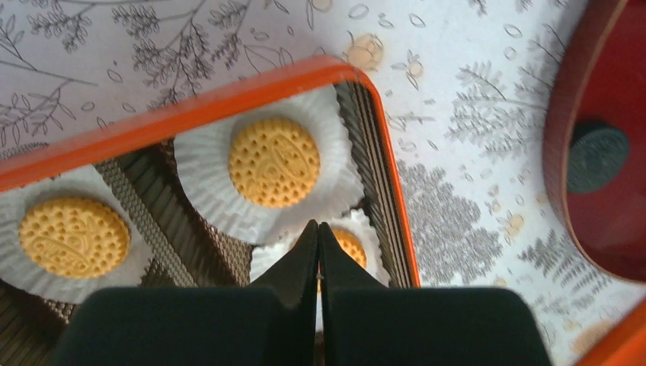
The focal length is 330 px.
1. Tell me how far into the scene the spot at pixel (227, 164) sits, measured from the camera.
17.2 cm.
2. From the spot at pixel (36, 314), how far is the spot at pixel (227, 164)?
14.0 cm.
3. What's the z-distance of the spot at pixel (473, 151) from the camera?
20.3 cm.
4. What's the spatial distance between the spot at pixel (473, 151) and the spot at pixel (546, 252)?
12.0 cm.
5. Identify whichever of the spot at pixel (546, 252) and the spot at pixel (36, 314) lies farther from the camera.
The spot at pixel (546, 252).
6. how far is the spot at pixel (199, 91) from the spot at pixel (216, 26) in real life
3.2 cm.
